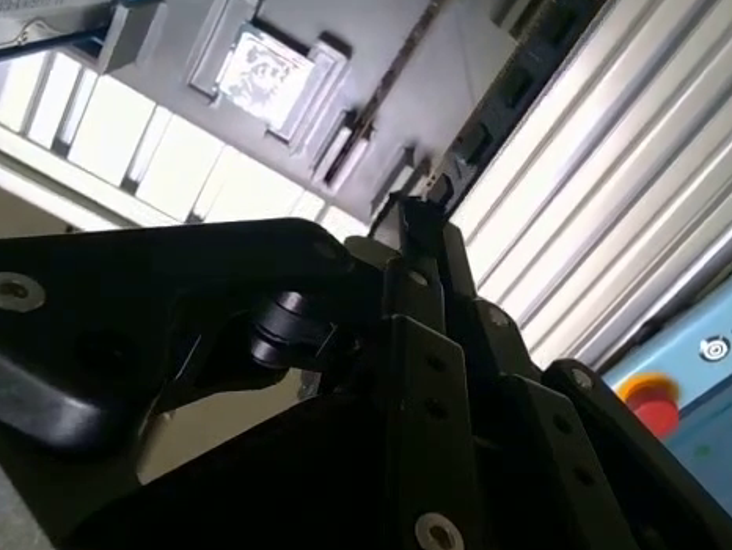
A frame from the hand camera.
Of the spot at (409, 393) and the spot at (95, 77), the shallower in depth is the spot at (409, 393).
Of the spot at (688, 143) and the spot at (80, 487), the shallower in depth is the spot at (80, 487).
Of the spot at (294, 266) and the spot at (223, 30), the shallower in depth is the spot at (294, 266).
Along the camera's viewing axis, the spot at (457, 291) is 12.8 centimeters out.
